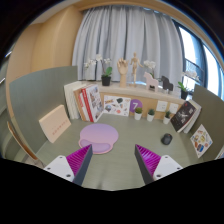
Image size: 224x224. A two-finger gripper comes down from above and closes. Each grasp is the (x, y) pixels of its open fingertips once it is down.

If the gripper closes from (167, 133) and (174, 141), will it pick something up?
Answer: No

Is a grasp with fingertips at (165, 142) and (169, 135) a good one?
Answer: No

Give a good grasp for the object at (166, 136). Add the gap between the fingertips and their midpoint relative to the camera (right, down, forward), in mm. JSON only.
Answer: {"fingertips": [[161, 137], [171, 143]], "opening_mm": 87, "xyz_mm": [340, 178, 448]}

